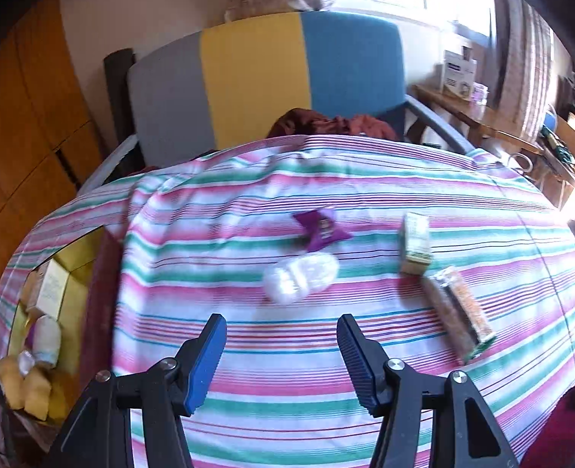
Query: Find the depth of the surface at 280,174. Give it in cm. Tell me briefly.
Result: Maybe 33.7 centimeters.
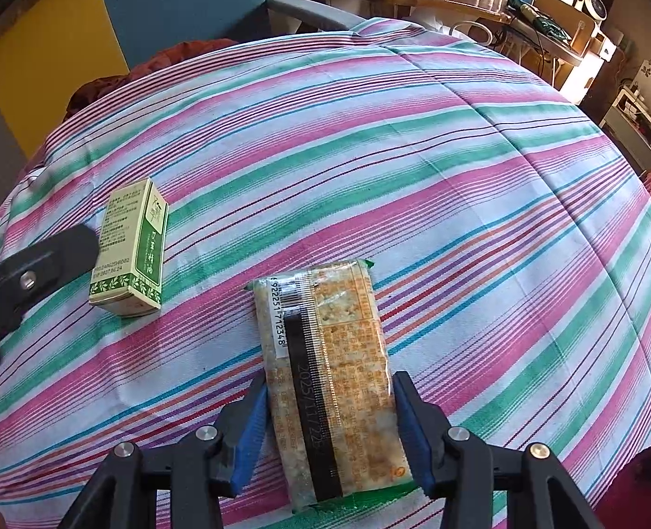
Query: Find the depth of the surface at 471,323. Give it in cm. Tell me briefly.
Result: Maybe 13.0 centimeters.
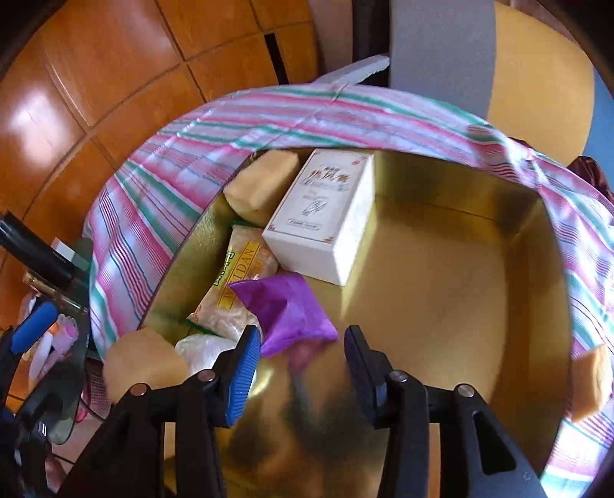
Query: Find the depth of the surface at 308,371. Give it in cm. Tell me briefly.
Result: Maybe 14.9 centimeters.
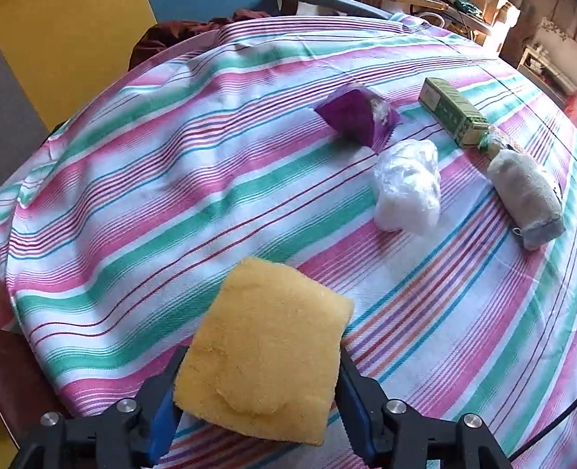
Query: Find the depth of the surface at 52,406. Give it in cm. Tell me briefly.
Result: Maybe 8.3 centimeters.
